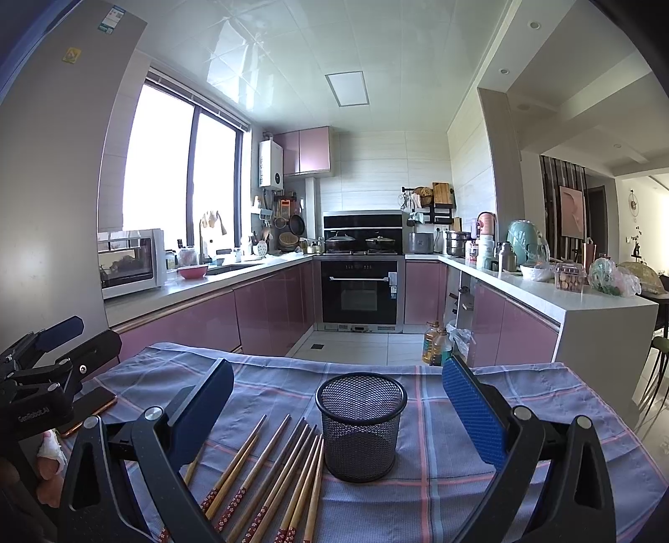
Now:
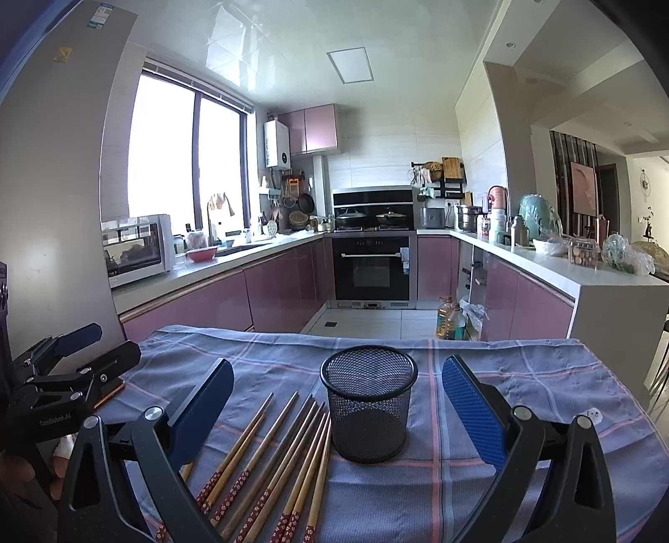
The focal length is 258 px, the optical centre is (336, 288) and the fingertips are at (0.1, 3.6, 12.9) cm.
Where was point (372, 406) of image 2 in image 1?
[364, 429]
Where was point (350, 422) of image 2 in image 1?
[343, 443]
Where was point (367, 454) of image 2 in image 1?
[358, 474]
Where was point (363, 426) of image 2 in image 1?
[355, 447]
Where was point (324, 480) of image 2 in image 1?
[318, 498]
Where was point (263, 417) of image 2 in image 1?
[257, 438]
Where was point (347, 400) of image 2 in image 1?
[340, 423]
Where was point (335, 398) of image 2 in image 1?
[328, 421]
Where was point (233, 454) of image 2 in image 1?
[229, 472]
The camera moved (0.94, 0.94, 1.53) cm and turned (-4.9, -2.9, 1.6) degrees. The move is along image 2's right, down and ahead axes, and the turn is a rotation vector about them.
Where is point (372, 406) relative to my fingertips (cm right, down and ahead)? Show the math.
In image 1: (364, 429)
Lens distortion: too large to triangulate
Estimated depth ≈ 19.1 cm
Right of the camera ≈ 2.9 cm
Down from the camera ≈ 9.5 cm
Offset = (right, down, depth) - fingertips = (2.9, 9.5, 19.1) - (0.1, 3.6, 12.9) = (2.8, 5.9, 6.2) cm
If I closed now, would that point be between the fingertips? no
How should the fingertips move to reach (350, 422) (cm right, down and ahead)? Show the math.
In image 1: (343, 443)
Lens distortion: too large to triangulate
Estimated depth ≈ 20.1 cm
Right of the camera ≈ 1.2 cm
Down from the camera ≈ 11.5 cm
Offset = (right, down, depth) - fingertips = (1.2, 11.5, 20.1) - (0.1, 3.6, 12.9) = (1.1, 7.9, 7.2) cm
If I closed now, would that point be between the fingertips? no
